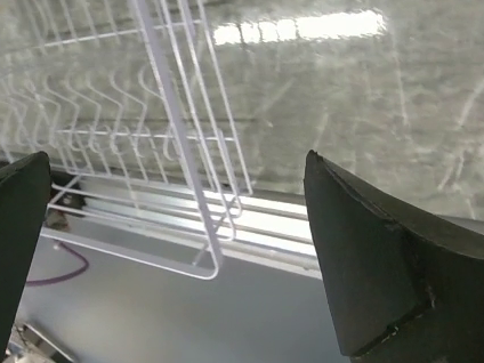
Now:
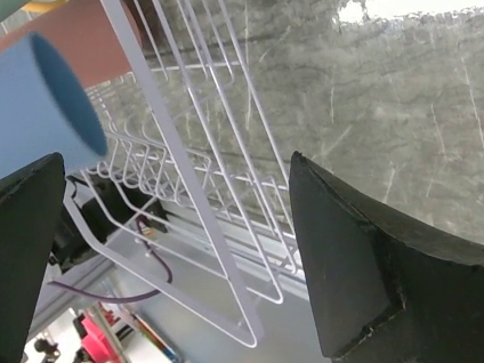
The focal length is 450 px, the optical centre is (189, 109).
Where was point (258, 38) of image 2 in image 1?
[214, 3]
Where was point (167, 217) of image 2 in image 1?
[84, 200]
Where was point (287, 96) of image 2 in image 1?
[236, 56]
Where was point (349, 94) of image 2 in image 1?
[295, 49]
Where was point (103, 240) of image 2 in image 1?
hidden
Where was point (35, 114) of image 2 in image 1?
moved
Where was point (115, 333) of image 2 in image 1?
out of view
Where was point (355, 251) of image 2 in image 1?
on the gripper
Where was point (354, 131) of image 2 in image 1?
[295, 83]
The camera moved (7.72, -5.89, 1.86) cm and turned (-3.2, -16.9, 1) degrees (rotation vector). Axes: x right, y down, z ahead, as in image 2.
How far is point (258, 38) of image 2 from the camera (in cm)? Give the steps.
Match in image 1: (214, 3)
Lens distortion: small
Corrected for the turn = (214, 3) rotated by (3.2, 16.9, -1) degrees = (353, -33)
Parallax in x = 353 − 258 = 95 px
Pixels from centre = 353 − 189 = 164 px
Depth = (focal length × move right − pixels from centre × move ahead) / parallax = (450 × 7.72 − 164 × 1.86) / 95 = (3474 − 305.04) / 95 = 3168.96 / 95 = 33.4 cm
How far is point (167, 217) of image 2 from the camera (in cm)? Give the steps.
Match in image 1: (84, 200)
Lens distortion: small
Corrected for the turn = (84, 200) rotated by (3.2, 16.9, -1) degrees = (220, 173)
Parallax in x = 220 − 167 = 53 px
Pixels from centre = 220 − 189 = 31 px
Depth = (focal length × move right − pixels from centre × move ahead) / parallax = (450 × 7.72 − 31 × 1.86) / 53 = (3474 − 57.66) / 53 = 3416.34 / 53 = 64.5 cm
